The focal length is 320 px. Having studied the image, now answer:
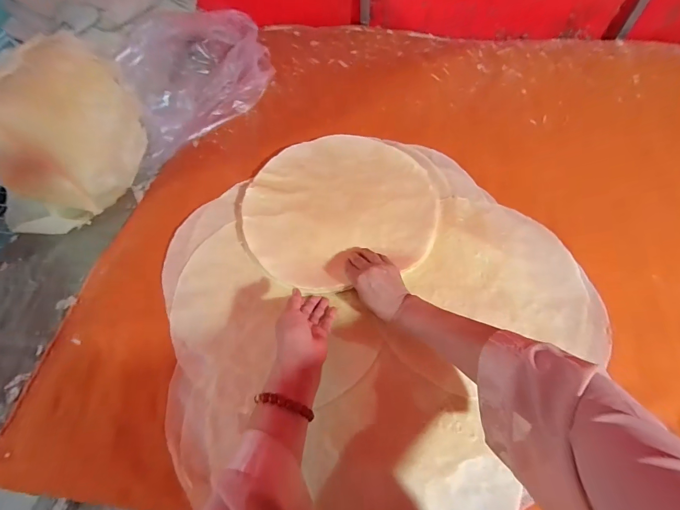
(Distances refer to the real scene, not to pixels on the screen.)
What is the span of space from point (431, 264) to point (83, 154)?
0.747m

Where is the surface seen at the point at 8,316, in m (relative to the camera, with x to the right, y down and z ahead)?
(-0.618, 0.114, 0.601)

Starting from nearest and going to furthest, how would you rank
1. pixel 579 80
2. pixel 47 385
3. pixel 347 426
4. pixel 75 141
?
1. pixel 347 426
2. pixel 47 385
3. pixel 75 141
4. pixel 579 80

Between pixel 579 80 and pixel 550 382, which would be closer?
pixel 550 382

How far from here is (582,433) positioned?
267mm

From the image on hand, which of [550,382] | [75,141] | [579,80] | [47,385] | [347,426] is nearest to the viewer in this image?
[550,382]

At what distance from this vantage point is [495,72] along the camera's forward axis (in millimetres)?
849

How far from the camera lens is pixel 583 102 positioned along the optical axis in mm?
797

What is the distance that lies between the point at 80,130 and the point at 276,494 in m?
0.777

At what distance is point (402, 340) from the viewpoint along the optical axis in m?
0.525

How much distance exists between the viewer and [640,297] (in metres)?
0.549

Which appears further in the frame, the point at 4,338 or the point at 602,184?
the point at 602,184

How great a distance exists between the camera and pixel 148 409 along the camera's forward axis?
50.0 cm

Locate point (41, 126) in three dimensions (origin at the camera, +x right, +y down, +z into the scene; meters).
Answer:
(-0.584, -0.251, 0.630)

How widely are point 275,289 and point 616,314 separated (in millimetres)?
583

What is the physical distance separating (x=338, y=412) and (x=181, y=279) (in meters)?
0.360

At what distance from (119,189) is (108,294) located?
0.268m

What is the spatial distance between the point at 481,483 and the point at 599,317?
1.072 ft

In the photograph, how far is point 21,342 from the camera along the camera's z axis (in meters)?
0.572

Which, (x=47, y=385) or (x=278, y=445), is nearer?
(x=278, y=445)

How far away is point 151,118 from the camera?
75.3 cm

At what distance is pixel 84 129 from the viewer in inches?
26.78

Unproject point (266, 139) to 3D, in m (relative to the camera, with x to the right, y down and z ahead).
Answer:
(-0.179, -0.280, 0.783)
